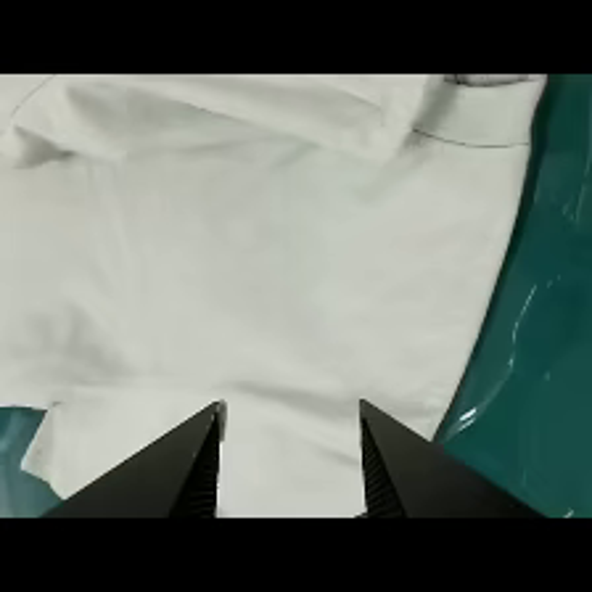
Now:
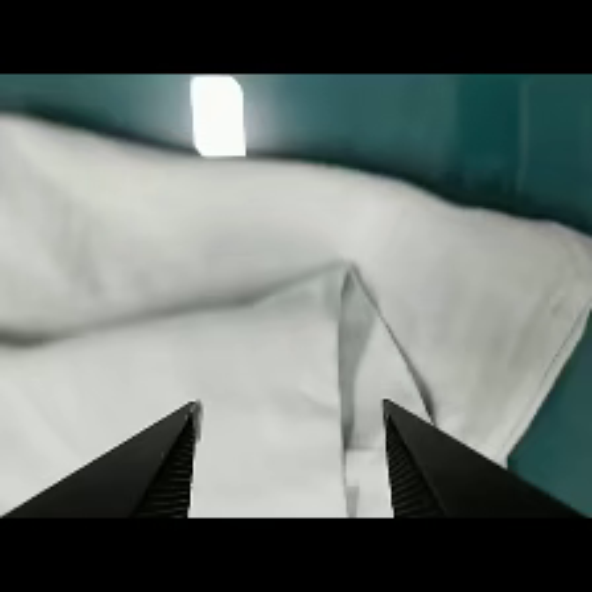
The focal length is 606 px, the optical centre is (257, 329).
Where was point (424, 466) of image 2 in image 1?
on the gripper
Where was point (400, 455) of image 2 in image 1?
on the gripper
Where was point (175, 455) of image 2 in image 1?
on the gripper
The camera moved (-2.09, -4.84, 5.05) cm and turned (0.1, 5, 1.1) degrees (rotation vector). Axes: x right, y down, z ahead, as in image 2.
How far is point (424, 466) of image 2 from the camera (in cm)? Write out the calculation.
Match in image 1: it moves with the camera, so can't triangulate
Estimated depth ≈ 13.1 cm
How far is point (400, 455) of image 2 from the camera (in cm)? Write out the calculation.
Match in image 1: it moves with the camera, so can't triangulate
Estimated depth ≈ 15.1 cm
